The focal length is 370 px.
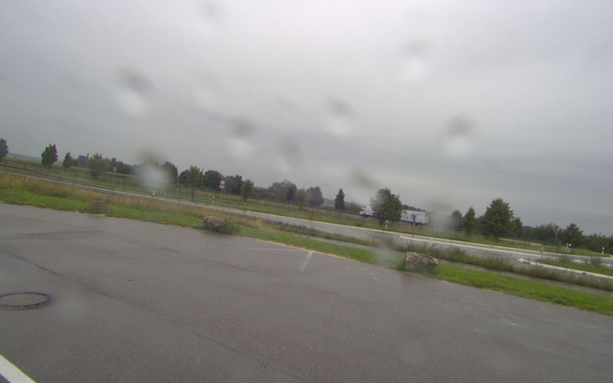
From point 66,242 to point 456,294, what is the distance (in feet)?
26.7

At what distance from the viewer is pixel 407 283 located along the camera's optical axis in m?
8.04

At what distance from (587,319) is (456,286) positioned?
7.69 feet

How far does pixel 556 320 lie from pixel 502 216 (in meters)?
47.5

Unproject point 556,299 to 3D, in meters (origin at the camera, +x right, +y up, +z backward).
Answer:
(5.45, -2.26, -8.12)

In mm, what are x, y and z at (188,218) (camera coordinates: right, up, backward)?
(-4702, -1045, -14700)

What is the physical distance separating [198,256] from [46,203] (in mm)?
9002

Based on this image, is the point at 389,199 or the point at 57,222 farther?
the point at 389,199

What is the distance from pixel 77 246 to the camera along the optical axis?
749 cm

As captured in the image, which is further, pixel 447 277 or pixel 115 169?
pixel 115 169

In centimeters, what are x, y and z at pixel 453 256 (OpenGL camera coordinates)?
(864, -367, -2183)

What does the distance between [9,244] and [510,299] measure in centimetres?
986

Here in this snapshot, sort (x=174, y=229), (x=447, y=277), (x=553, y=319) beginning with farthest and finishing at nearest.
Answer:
(x=174, y=229) → (x=447, y=277) → (x=553, y=319)

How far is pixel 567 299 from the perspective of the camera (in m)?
8.44

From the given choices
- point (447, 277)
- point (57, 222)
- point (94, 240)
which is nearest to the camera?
point (94, 240)

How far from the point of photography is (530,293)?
8529mm

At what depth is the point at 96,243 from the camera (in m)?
8.09

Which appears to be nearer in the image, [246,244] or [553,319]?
[553,319]

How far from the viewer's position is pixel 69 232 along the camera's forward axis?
29.5ft

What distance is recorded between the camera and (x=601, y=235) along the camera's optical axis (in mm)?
80366

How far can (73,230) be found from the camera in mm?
9277

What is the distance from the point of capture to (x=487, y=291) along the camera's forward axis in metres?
8.07

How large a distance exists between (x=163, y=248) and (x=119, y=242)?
105 cm
